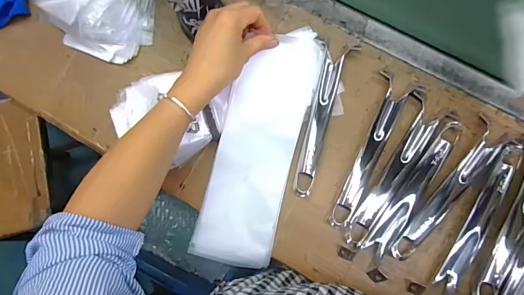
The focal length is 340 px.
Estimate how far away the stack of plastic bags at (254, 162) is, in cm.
45.1
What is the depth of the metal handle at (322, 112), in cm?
45.7
